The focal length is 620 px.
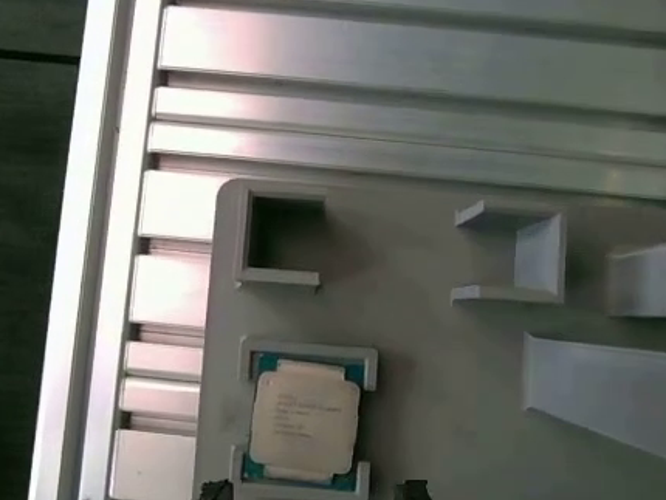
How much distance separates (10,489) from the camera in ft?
3.401

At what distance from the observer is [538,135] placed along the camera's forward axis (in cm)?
29.5

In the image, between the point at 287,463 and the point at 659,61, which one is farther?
the point at 659,61

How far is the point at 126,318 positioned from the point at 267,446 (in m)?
0.087

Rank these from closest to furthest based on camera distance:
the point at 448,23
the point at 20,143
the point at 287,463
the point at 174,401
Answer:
the point at 287,463 < the point at 174,401 < the point at 448,23 < the point at 20,143

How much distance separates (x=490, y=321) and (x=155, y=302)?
0.493ft

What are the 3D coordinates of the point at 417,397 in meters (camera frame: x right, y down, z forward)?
(0.037, 0.065, 0.273)

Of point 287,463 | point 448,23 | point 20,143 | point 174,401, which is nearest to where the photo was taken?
point 287,463

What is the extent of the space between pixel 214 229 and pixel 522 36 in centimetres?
17.0

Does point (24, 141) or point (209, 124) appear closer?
point (209, 124)

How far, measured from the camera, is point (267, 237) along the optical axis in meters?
0.275

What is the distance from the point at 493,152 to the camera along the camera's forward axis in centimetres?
29.2

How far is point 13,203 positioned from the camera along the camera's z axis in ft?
3.592

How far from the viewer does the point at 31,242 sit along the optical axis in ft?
3.567

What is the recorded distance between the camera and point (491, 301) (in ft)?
0.845

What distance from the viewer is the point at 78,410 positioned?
0.271 metres

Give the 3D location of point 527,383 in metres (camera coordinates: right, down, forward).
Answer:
(0.084, 0.058, 0.275)

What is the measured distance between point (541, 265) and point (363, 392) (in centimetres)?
9.1

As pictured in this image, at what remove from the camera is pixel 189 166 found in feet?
0.933

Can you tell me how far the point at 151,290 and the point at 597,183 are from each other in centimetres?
21.0

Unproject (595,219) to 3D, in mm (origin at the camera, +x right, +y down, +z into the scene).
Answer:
(117, -14, 287)

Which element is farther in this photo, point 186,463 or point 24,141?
point 24,141

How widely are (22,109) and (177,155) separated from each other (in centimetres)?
100.3
